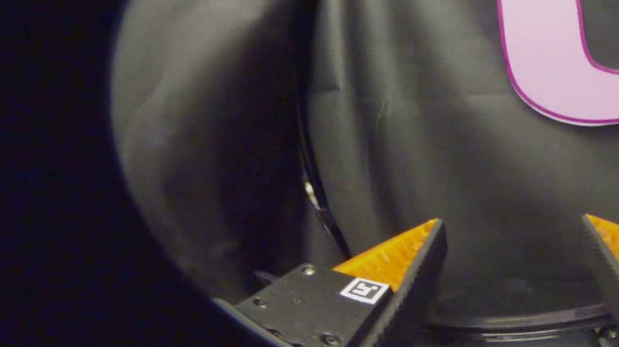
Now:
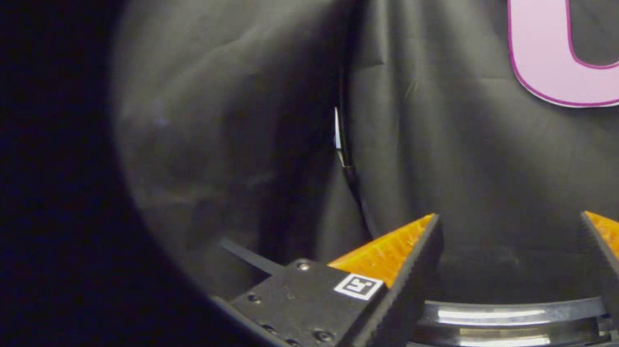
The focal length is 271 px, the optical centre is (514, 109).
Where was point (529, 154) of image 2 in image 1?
[539, 188]
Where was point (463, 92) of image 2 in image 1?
[447, 115]
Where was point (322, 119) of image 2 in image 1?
[283, 162]
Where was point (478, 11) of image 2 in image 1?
[459, 6]
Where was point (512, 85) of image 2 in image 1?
[510, 102]
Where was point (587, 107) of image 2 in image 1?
[609, 124]
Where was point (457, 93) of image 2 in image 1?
[440, 117]
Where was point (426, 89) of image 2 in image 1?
[400, 114]
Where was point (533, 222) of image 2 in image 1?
[548, 260]
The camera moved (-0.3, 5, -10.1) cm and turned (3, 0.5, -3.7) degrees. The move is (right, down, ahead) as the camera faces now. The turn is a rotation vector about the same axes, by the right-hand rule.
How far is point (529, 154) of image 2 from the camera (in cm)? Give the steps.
In image 1: (539, 188)
Lens distortion: too large to triangulate
Estimated depth ≈ 41.8 cm
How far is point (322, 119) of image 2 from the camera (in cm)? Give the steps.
In image 1: (283, 162)
Lens distortion: too large to triangulate
Estimated depth ≈ 32.8 cm
